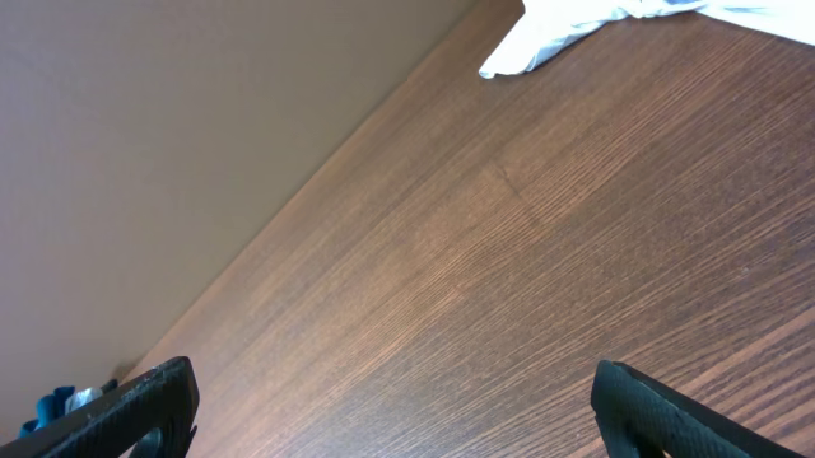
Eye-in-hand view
Question: Could you work out the full three-part move from my fingertips to the white garment at pixel [558, 20]?
Answer: 138 mm to the right, 88 mm up, 344 mm forward

